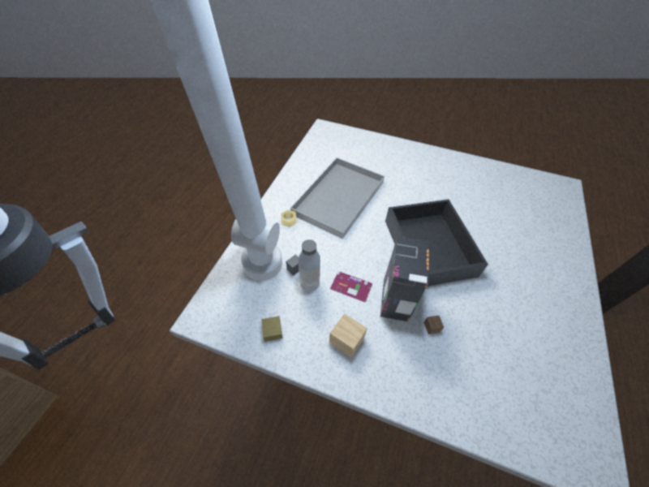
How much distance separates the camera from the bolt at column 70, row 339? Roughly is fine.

12 in

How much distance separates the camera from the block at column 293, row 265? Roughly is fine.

29 in

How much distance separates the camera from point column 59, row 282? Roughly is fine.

68 in

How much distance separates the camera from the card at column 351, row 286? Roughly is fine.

29 in

